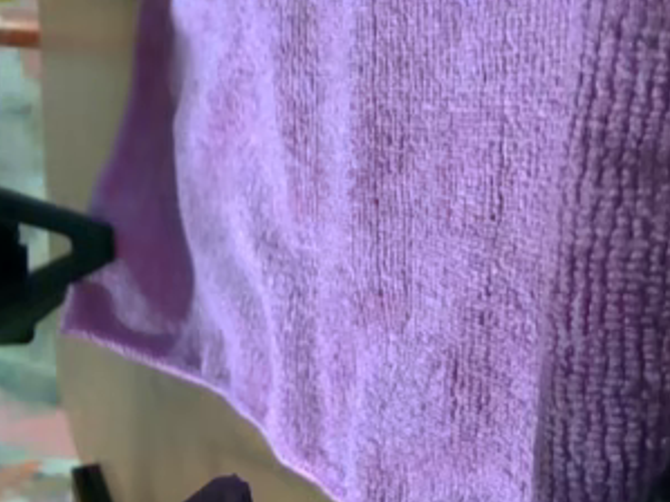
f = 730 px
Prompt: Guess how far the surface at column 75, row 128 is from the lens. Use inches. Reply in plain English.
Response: The surface at column 75, row 128 sits about 24.7 inches away.

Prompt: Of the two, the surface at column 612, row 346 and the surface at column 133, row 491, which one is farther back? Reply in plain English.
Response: Farther: the surface at column 133, row 491

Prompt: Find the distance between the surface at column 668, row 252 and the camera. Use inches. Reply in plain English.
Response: I'd say 3.2 inches.

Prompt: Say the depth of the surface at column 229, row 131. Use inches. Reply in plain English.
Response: The depth is 9.3 inches.

